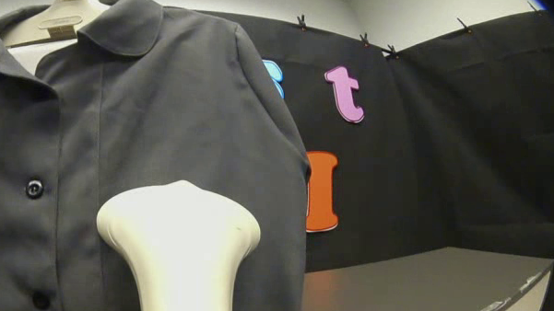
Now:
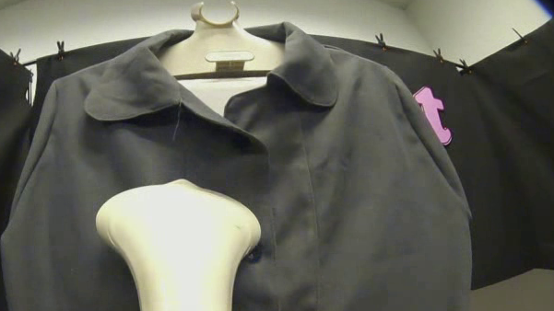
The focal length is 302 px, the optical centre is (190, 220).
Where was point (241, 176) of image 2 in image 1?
[33, 121]
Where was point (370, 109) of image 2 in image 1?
[191, 56]
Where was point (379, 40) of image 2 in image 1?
[300, 20]
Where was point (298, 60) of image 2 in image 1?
[111, 16]
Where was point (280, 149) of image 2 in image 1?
[77, 96]
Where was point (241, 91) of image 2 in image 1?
[55, 50]
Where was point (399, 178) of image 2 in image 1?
[209, 120]
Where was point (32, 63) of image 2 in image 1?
out of view
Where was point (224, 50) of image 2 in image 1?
[59, 17]
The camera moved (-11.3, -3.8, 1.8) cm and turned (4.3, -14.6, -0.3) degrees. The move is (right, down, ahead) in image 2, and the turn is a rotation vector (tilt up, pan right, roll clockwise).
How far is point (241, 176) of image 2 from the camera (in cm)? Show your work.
In image 1: (33, 121)
Lens distortion: too large to triangulate
Depth by eye: about 23.5 cm
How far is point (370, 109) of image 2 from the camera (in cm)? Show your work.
In image 1: (191, 56)
Lens distortion: too large to triangulate
Depth by eye: about 25.0 cm
